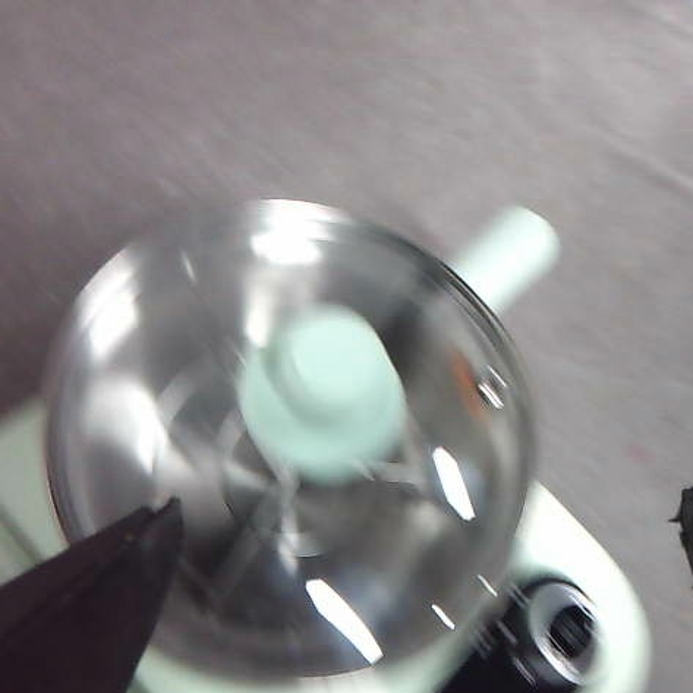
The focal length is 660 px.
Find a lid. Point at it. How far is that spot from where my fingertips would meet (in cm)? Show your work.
Where the fingertips would meet: pixel (438, 512), depth ≈ 12.3 cm
Lid: pixel (273, 365), depth ≈ 18.8 cm
Ahead = object depth - fingertip depth = 18.8 - 12.3 = 6.5 cm
Right of the fingertips ≈ -4.6 cm
Down from the fingertips ≈ -2.6 cm
Distance = √(ahead² + right² + down²) = √(6.5² + (-4.6)² + (-2.6)²) = 8.4 cm
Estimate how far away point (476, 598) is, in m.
0.208
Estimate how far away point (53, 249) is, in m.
0.367
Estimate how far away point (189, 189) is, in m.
0.409
